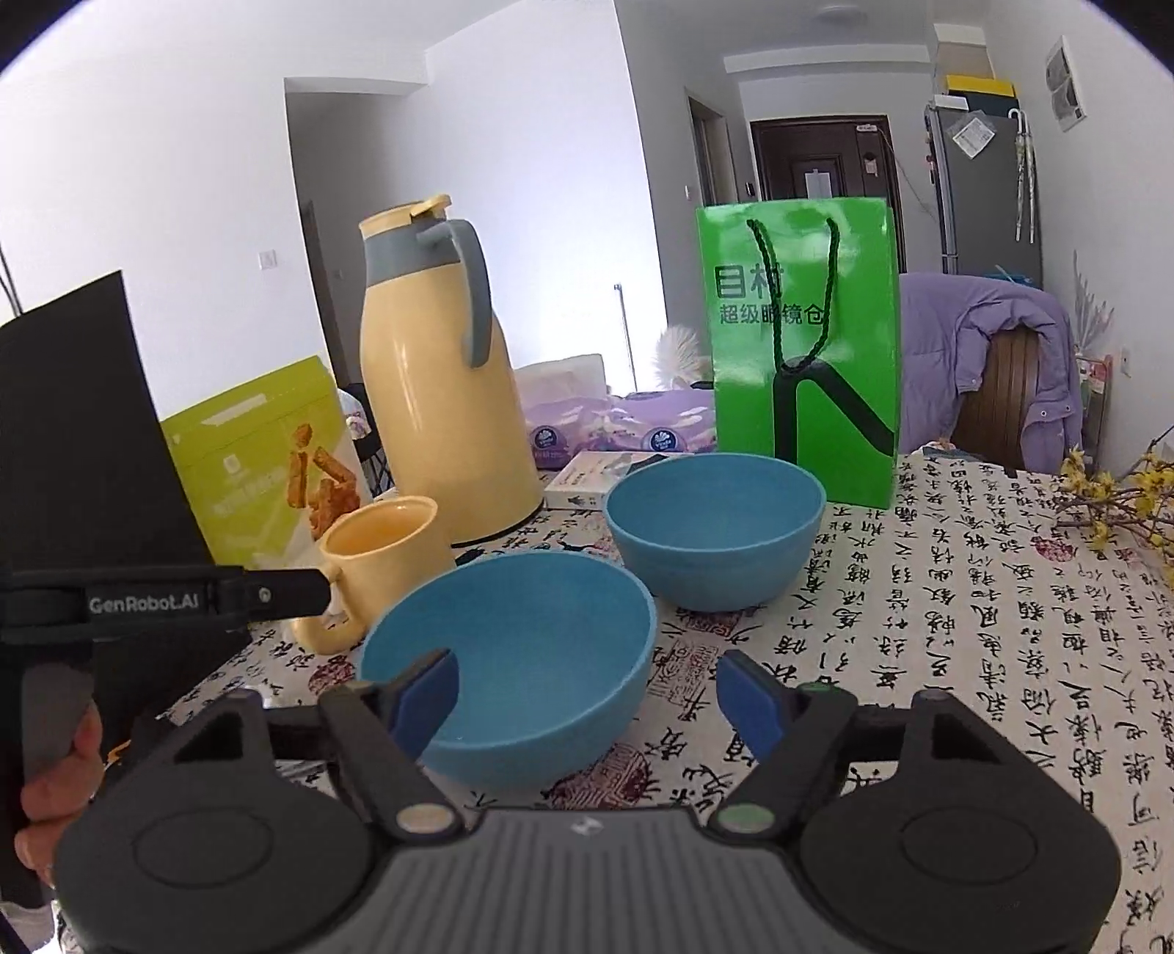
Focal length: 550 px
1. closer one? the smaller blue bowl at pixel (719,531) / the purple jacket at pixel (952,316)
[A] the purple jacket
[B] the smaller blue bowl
[B] the smaller blue bowl
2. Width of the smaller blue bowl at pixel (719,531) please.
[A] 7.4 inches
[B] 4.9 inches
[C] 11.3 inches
[B] 4.9 inches
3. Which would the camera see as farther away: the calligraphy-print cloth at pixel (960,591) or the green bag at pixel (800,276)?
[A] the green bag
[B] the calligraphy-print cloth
[A] the green bag
